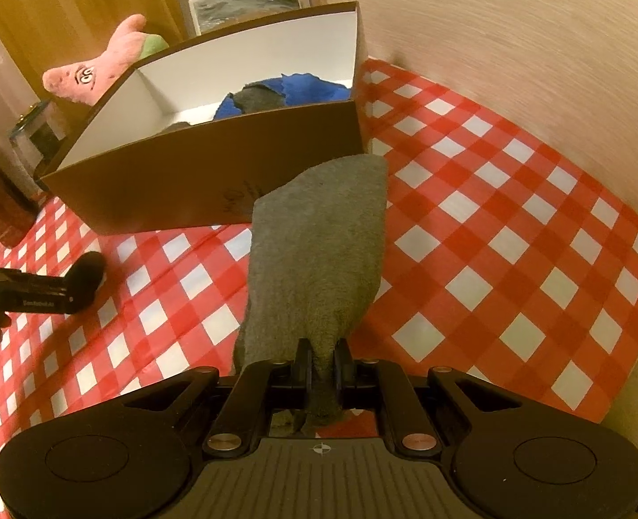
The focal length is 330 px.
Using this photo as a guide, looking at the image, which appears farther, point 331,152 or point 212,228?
point 212,228

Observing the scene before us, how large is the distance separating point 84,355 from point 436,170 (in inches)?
15.73

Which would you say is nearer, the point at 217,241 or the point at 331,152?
the point at 331,152

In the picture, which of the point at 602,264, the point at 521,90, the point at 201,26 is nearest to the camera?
the point at 602,264

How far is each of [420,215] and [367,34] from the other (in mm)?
341

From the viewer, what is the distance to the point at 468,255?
0.789ft

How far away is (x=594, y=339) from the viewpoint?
0.179m

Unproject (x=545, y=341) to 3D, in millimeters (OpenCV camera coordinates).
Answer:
(161, 57, 191)

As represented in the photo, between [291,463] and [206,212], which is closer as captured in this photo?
[291,463]

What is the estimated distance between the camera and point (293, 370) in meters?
0.094

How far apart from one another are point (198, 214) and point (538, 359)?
1.016ft

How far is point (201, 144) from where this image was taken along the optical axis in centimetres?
21.9

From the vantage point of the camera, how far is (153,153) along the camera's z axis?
228 millimetres

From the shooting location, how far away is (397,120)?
340 mm

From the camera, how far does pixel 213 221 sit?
30.7 centimetres

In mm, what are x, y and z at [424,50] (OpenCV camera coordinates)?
(137, -272, 353)

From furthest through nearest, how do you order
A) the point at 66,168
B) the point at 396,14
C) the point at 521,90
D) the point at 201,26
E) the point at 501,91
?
the point at 201,26 → the point at 396,14 → the point at 501,91 → the point at 521,90 → the point at 66,168

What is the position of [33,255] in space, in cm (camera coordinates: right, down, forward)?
(-45.8, -0.9, 38.6)

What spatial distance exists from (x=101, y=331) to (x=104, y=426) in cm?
29.4

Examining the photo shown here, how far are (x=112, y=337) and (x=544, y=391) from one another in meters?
0.371

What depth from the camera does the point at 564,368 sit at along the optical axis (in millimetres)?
177

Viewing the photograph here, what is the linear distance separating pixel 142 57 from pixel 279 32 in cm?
24.4

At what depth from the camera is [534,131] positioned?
0.292 m
